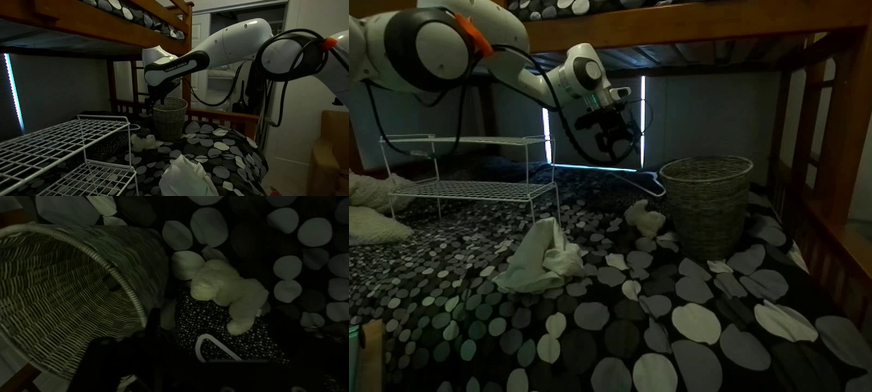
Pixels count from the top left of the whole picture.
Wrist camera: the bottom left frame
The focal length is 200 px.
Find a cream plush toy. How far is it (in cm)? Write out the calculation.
Location: (229, 290)
Opposite edges: (202, 266), (255, 317)
Size in the image = √((255 − 202)² + (317 − 266)²) = 74 px
Actual size ≈ 15.4 cm
Depth = focal length × actual size ÷ size in the image = 200 × 15.4 ÷ 74 = 41.6 cm
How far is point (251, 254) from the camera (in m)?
0.41
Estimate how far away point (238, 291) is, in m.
0.42
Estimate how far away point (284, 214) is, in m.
0.36
